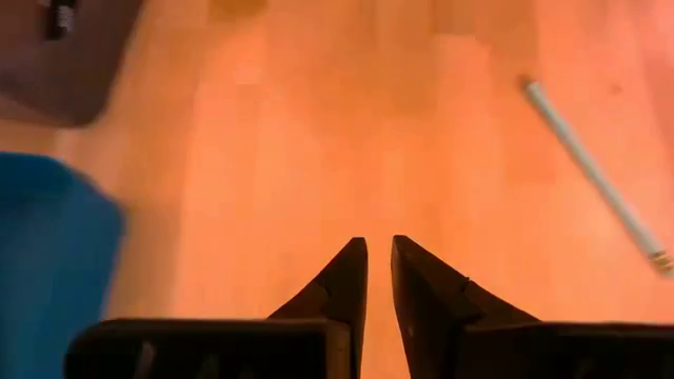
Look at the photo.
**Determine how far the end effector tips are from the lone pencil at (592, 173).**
about 25 cm

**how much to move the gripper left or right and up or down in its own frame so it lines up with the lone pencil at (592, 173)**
19 cm to the right, 2 cm down

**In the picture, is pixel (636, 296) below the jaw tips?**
yes

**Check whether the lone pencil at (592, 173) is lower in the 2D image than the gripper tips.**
no

